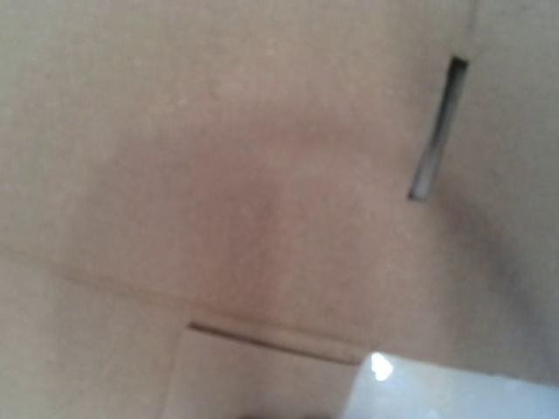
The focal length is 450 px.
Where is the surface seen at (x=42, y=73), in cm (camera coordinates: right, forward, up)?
(-4.8, 8.3, 2.8)

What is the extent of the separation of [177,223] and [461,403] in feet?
0.255

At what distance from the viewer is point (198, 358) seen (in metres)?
0.089

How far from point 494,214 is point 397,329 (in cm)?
3.2

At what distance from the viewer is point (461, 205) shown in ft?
0.292

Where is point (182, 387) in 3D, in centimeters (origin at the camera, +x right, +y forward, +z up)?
(-2.0, 9.0, -3.8)

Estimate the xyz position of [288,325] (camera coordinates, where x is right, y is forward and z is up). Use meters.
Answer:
(0.003, 0.090, -0.024)

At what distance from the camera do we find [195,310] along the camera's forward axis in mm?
88

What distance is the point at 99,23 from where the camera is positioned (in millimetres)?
83

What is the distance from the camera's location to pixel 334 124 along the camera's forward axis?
0.086m

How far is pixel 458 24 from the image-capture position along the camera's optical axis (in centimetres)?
8.5

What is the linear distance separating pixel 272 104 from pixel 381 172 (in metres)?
0.026

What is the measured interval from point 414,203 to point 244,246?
1.40 inches

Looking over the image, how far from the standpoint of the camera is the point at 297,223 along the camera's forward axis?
88 millimetres

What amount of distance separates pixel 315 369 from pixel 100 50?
7.9cm

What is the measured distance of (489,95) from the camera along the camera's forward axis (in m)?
0.087

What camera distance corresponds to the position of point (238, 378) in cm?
9.0

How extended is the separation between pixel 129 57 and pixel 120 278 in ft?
0.146
